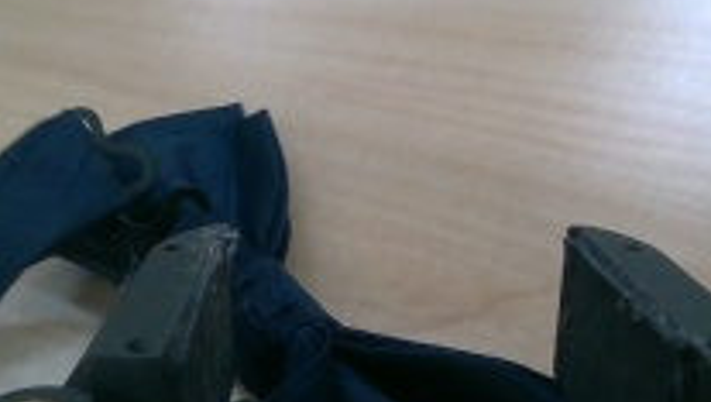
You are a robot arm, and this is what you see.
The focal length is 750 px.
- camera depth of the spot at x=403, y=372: 0.099 metres.
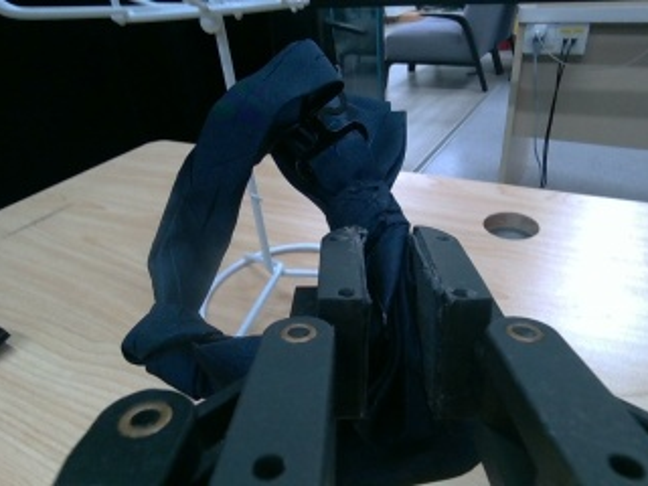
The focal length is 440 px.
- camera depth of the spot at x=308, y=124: 0.122 metres.
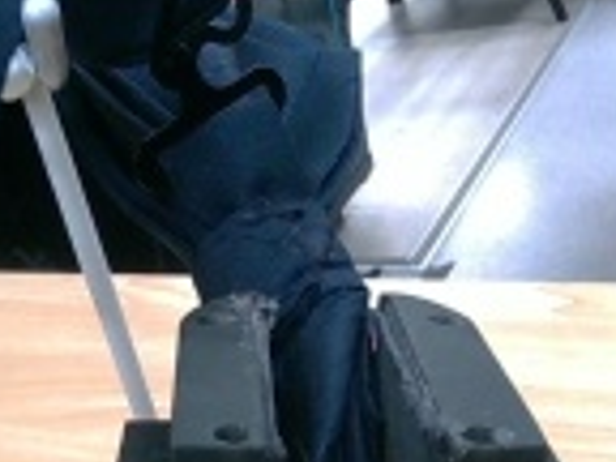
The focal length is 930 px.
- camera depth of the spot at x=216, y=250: 0.121 metres.
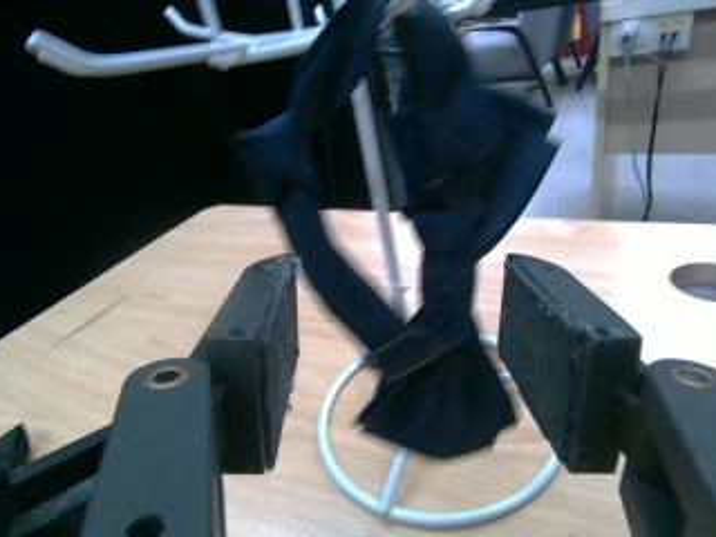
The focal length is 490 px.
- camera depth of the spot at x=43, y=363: 0.399 metres.
